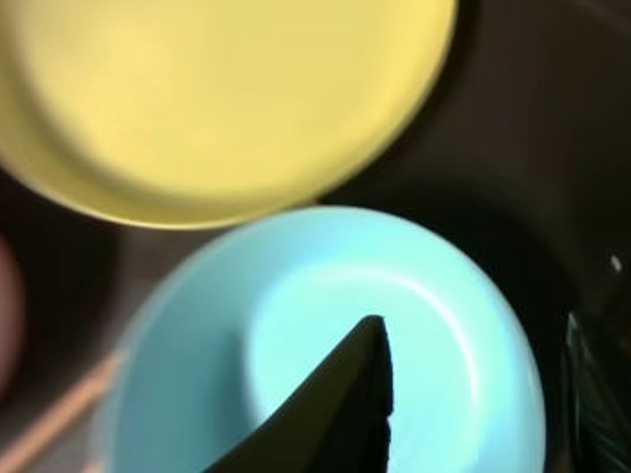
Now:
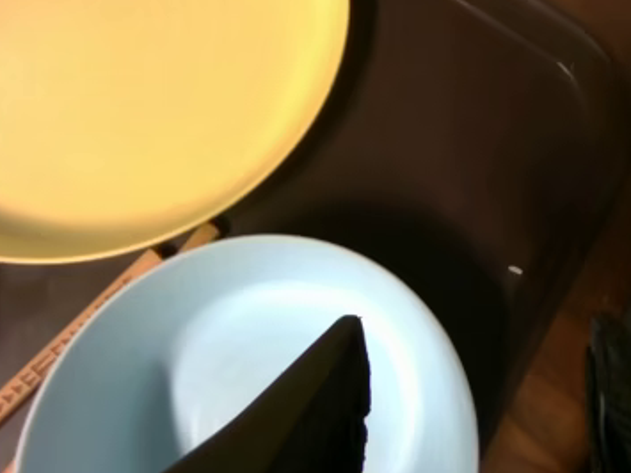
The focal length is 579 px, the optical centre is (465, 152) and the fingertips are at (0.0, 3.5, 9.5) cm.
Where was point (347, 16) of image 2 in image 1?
[454, 5]
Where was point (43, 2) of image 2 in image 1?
out of view
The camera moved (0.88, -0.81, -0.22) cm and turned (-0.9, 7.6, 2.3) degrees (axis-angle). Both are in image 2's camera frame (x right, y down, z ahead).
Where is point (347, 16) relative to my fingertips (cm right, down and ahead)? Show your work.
Match in image 1: (454, 5)
Lens distortion: small
Without the rotation = (454, 5) rotated by (0.9, -7.6, -2.3) degrees = (370, -4)
Disparity in x = 370 - 347 = 23 px
Pixels from centre = 370 - 465 = -95 px
Depth = (focal length · move right - pixels from centre · move ahead) / disparity = (579 · 0.88 - (-95) · (-0.22)) / 23 = (509.52 - 20.9) / 23 = 488.62 / 23 = 21.2 cm
Right of the camera = (x - centre x) · depth / focal length = (347 - 465) · 21.2 / 579 = -4.3 cm
Down from the camera = (y - centre y) · depth / focal length = (16 - 152) · 21.2 / 579 = -5.0 cm
From the fingertips = (right, down, depth) - fingertips = (-4.3, -5.0, 21.2) - (0.0, 3.5, 9.5) = (-4.3, -8.5, 11.7) cm
Between the fingers? no
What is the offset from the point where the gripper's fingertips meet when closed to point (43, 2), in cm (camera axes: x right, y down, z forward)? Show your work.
Match in image 1: out of view, so can't triangulate
Depth ≈ 21.7 cm
Right of the camera ≈ -16.0 cm
Down from the camera ≈ -5.7 cm
From the fingertips = (right, down, depth) - fingertips = (-16.0, -5.7, 21.7) - (0.0, 3.5, 9.5) = (-16.0, -9.2, 12.2) cm
Between the fingers? no
